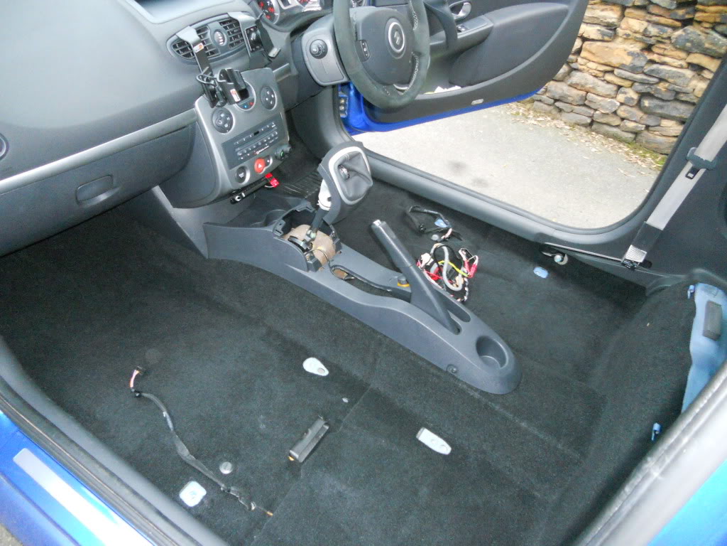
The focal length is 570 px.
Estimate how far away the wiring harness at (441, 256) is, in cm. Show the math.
Opposite edges: (404, 212), (469, 291)
Physical span: about 28.2 cm
Span in pixels = sqrt((469 - 404)^2 + (291 - 212)^2) = 102 px
Distance = focal length * physical span / span in pixels = 570 * 28.2 / 102 = 157.6 cm
